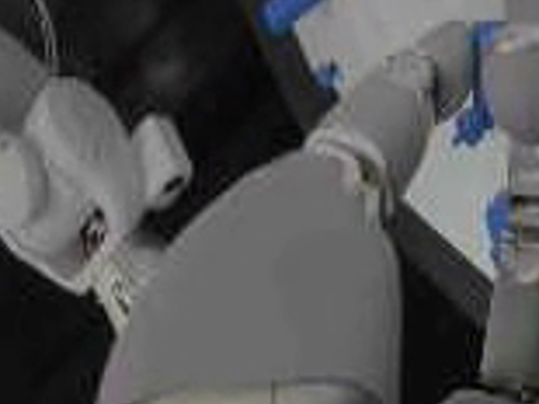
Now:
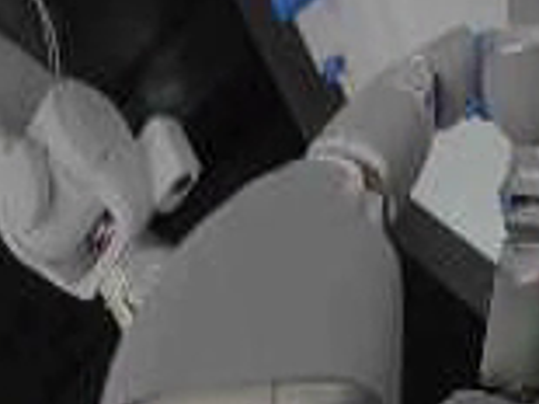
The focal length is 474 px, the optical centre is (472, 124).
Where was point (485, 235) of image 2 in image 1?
[475, 245]
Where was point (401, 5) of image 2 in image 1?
[393, 24]
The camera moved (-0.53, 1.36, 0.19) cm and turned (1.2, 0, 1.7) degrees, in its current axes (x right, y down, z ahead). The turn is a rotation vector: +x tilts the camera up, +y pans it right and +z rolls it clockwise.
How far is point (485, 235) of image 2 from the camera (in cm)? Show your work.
Match in image 1: (475, 245)
Lens distortion: too large to triangulate
Depth ≈ 32.9 cm
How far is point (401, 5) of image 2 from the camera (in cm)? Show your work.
Match in image 1: (393, 24)
Lens distortion: too large to triangulate
Depth ≈ 23.1 cm
